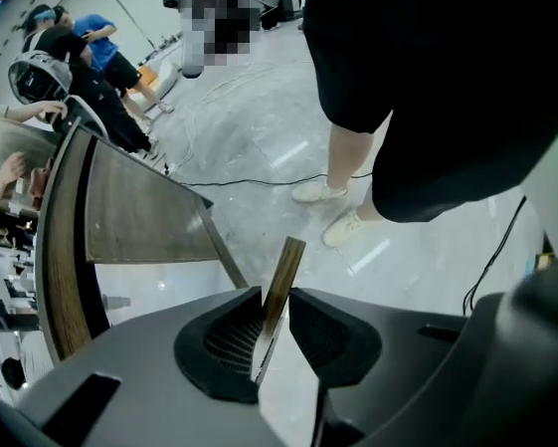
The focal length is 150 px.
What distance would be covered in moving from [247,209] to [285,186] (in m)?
0.240

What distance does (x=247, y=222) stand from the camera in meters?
0.781

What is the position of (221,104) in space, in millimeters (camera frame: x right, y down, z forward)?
(-470, -991, 985)

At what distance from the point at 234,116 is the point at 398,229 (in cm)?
125.3

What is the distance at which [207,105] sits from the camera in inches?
40.19

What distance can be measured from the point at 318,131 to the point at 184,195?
795mm

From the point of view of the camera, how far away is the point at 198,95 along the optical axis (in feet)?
3.543

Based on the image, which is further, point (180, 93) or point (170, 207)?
point (180, 93)

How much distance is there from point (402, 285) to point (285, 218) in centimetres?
66.2

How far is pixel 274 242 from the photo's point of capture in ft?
2.408

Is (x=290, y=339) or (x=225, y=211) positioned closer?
(x=290, y=339)

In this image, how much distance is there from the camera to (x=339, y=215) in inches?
27.35

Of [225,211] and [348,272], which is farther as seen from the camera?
[225,211]

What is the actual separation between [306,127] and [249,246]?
0.761 metres

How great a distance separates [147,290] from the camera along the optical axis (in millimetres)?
225

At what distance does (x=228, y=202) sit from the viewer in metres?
0.824

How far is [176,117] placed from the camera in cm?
108.4

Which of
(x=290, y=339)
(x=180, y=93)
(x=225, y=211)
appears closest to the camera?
(x=290, y=339)

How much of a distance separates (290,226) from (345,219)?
257 millimetres

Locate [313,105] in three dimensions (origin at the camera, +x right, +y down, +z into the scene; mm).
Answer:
(237, -770, 813)

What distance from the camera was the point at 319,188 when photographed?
26.75 inches

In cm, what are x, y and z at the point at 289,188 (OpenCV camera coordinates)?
(5.7, -18.0, 76.3)

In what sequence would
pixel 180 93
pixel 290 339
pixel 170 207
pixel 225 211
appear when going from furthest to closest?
1. pixel 180 93
2. pixel 225 211
3. pixel 290 339
4. pixel 170 207
